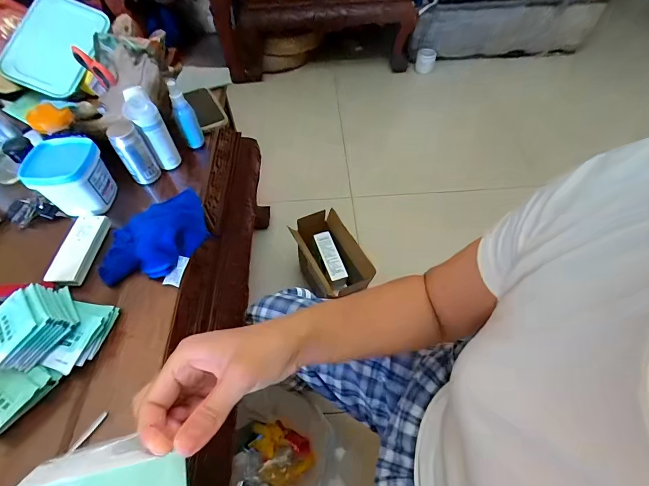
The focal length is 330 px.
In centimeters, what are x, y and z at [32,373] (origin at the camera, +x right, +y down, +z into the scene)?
(-35.6, 15.9, 40.8)

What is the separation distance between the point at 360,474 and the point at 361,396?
0.463m

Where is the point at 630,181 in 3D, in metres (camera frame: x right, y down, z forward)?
(0.185, -0.037, 0.202)

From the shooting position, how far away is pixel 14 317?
0.400 m

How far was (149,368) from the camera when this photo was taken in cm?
44.3

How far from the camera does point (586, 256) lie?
0.683ft

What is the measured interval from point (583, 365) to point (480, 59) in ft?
7.915

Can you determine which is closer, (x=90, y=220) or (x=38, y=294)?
(x=38, y=294)

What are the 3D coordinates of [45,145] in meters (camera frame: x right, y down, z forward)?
(-0.436, -0.153, 0.524)

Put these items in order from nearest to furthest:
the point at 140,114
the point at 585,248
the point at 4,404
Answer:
the point at 585,248 < the point at 4,404 < the point at 140,114

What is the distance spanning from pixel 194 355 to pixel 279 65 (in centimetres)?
211.6

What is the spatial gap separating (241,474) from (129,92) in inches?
32.09

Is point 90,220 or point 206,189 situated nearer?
point 90,220

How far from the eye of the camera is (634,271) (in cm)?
18.1

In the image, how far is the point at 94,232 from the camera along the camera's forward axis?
52.6 cm

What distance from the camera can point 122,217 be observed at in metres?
0.701

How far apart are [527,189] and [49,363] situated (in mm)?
1671

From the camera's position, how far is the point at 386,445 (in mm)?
458

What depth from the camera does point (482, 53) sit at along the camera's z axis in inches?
80.76

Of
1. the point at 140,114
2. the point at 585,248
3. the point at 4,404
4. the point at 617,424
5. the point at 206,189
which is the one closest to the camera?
the point at 617,424

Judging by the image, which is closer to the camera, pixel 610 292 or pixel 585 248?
pixel 610 292

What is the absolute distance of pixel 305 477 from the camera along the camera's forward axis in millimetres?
827

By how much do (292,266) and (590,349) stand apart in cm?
157.2
